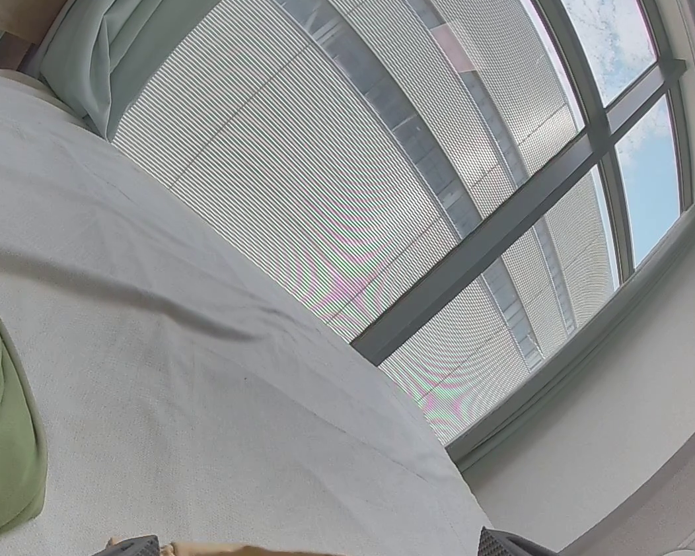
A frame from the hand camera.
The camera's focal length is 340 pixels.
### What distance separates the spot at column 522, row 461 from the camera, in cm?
About 169.5 cm

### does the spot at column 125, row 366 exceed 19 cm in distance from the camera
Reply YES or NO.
YES

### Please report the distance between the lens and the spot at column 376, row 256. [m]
About 1.398 m

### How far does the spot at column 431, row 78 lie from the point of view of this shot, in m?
About 1.200 m

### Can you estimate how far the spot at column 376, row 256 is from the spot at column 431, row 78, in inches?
About 27.6 in

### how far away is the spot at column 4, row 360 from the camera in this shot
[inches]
About 5.5 in

